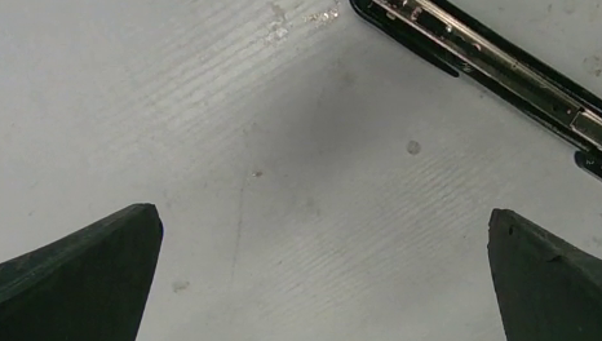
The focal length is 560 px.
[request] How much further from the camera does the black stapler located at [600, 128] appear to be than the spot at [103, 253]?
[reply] That's about 12.2 cm.
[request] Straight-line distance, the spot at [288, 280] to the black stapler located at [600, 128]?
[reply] The distance is about 16.6 cm.
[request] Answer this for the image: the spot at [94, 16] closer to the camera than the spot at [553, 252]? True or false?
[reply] false
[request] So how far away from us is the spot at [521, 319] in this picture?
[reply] Approximately 11.9 cm.
